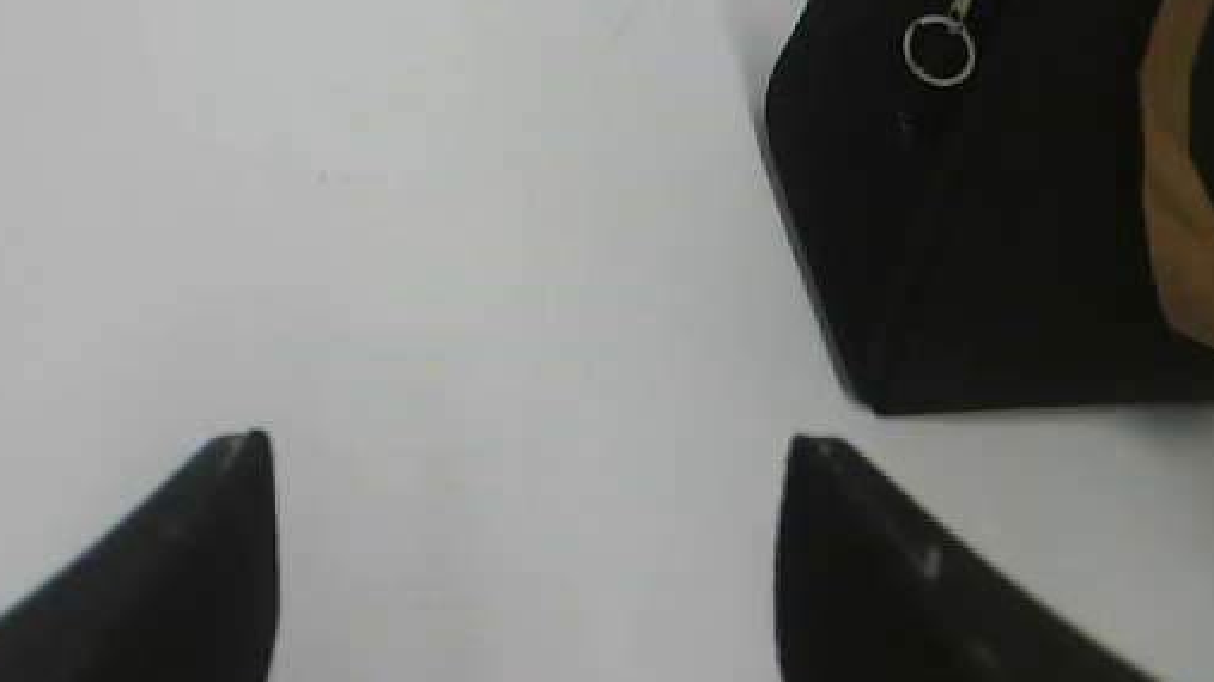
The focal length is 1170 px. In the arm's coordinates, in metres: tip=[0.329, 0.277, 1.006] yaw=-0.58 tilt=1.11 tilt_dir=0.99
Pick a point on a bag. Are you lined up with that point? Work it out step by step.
Bag: at (1030, 197)
Spot straight below the gripper: below the picture
Gap right in the picture ≈ 0.149 m
Gap up in the picture ≈ 0.175 m
Picture right, in the arm's axes = (cos(yaw), sin(yaw)) = (cos(-0.58), sin(-0.58)) = (0.836, -0.548)
Picture up, in the arm's axes = (-sin(yaw), cos(yaw)) = (0.548, 0.836)
Move = gap right × picture right + gap up × picture up = 0.149 × (0.836, -0.548) + 0.175 × (0.548, 0.836) = (0.220, 0.065) m
Target = tip + move = (0.329, 0.277) + (0.220, 0.065) = (0.549, 0.342) m
Distance to move = √(0.220² + 0.065²) = 0.229 m
Lined up (within 0.02 m)? 0.229 ≥ 0.02, so no
